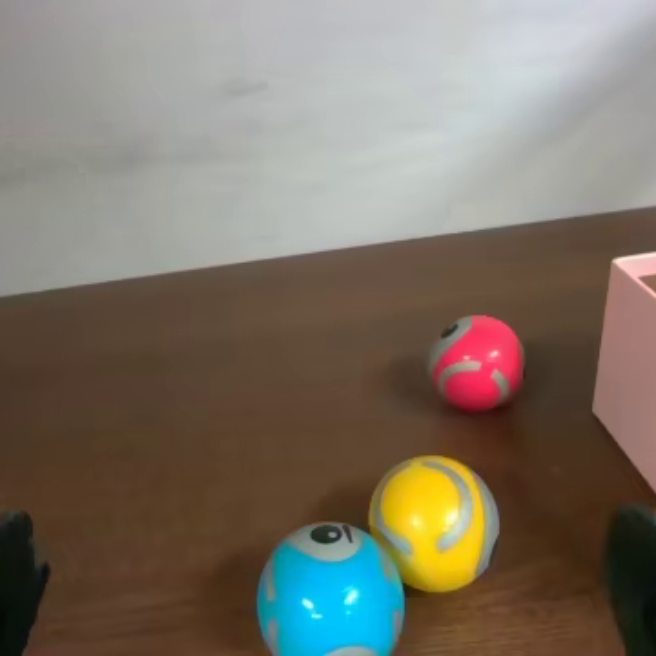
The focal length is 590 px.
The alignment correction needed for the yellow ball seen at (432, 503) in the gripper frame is 4.4 centimetres to the right and 10.3 centimetres down.
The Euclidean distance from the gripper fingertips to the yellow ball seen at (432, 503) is 16.5 centimetres.
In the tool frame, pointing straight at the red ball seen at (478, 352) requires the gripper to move down.
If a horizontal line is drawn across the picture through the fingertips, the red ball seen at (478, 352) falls above it.
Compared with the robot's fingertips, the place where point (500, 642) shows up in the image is lower.
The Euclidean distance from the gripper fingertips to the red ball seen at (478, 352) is 26.9 centimetres.
